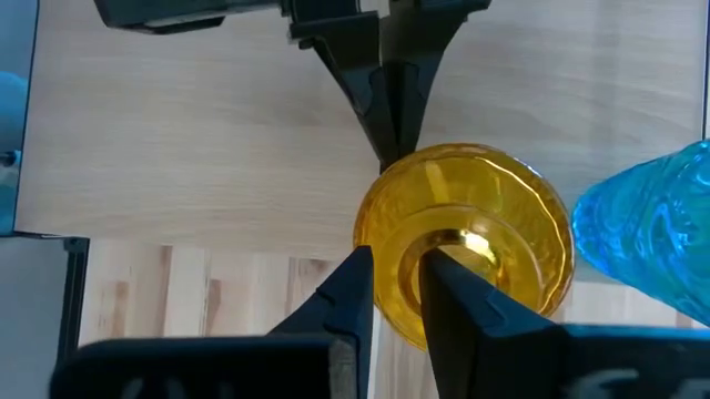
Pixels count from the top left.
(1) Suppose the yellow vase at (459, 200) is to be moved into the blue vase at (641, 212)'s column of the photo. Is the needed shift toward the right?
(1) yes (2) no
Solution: 1
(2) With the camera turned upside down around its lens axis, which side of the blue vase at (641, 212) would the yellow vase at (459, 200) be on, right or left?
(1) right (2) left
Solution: 1
